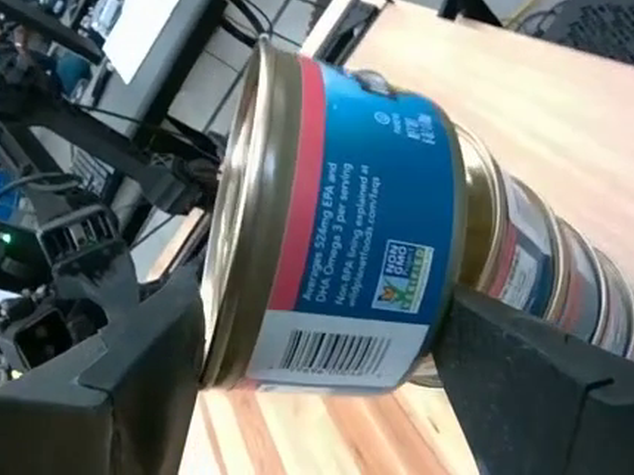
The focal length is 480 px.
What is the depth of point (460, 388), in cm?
9.0
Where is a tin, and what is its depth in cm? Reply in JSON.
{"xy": [331, 276], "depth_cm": 8.8}
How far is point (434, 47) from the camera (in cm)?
61.8
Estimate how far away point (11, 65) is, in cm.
56.6
